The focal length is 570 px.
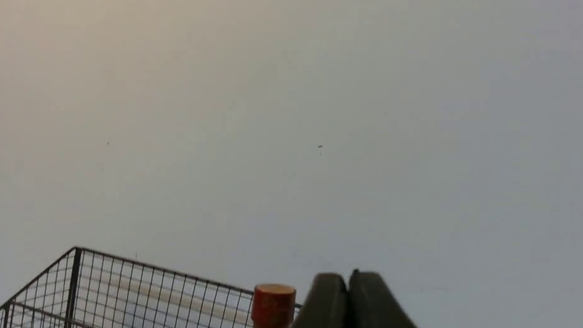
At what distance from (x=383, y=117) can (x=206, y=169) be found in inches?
7.70

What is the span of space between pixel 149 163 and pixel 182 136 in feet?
0.16

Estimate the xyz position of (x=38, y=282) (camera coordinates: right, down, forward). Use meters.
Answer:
(-0.294, 0.137, 0.684)

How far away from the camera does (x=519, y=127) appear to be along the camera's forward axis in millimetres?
521

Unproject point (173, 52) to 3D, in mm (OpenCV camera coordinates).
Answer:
(-126, -119, 618)

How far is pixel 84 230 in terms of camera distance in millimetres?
665

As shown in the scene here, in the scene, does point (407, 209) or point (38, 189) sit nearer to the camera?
point (407, 209)

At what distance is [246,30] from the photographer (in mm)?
593

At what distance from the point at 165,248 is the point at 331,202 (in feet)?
0.64

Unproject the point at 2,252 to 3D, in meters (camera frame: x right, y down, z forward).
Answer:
(-0.343, 0.105, 0.700)

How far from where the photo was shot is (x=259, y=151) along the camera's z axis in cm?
59.5

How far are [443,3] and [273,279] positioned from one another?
324mm

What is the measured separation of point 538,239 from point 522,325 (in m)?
0.08

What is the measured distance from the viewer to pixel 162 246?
638 millimetres

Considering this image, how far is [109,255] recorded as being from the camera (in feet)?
2.12

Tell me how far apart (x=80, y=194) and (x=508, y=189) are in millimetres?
461

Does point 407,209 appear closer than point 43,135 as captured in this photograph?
Yes

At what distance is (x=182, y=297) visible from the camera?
636 millimetres

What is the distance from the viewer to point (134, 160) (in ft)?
2.10

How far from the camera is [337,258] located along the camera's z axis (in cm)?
57.9

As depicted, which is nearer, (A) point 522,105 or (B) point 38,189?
(A) point 522,105
